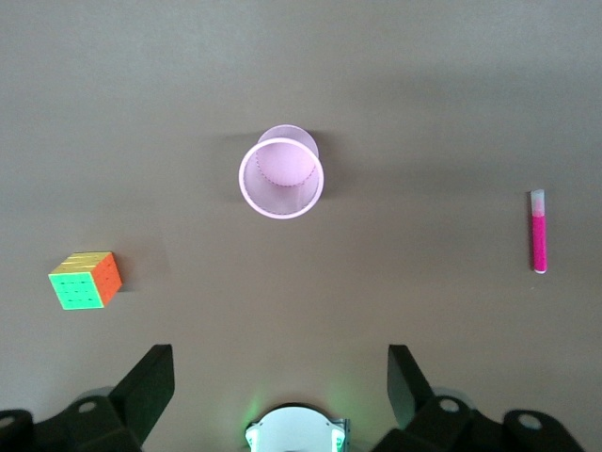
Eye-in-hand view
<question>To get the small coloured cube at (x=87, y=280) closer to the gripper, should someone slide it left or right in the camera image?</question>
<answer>right</answer>
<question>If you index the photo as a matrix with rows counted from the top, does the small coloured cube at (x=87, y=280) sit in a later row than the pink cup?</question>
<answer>yes</answer>
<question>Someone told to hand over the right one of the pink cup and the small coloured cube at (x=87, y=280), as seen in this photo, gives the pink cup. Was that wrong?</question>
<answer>no</answer>
